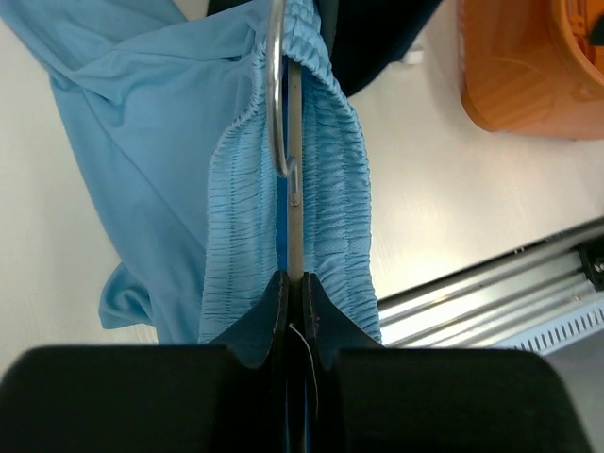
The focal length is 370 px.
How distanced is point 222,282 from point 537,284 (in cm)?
46.7

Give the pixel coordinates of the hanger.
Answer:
(293, 189)

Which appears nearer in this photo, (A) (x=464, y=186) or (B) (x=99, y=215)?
(B) (x=99, y=215)

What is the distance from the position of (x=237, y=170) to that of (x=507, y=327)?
43.9 centimetres

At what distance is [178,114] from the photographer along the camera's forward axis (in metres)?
0.385

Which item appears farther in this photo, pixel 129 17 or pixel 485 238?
pixel 485 238

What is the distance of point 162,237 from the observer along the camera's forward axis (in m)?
0.380

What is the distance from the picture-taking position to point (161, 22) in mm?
393

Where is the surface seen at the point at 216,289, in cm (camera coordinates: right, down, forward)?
(-4.0, 2.8, 17.1)

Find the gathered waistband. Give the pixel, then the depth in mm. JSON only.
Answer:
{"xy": [342, 179], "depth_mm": 165}

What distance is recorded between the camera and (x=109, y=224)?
0.375 meters

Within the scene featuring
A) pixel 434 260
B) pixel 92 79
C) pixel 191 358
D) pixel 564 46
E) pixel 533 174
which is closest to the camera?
pixel 191 358

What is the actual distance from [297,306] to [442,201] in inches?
15.93

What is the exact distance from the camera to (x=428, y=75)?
1.535 ft

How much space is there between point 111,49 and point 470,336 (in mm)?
519

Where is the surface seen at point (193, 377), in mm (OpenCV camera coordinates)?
(-10, 13, 32)

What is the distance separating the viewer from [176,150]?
1.263 feet

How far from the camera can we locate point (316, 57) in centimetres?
15.2

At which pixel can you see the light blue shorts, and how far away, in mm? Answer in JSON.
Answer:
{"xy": [151, 142], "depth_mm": 380}

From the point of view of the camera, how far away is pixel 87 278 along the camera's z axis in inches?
14.55
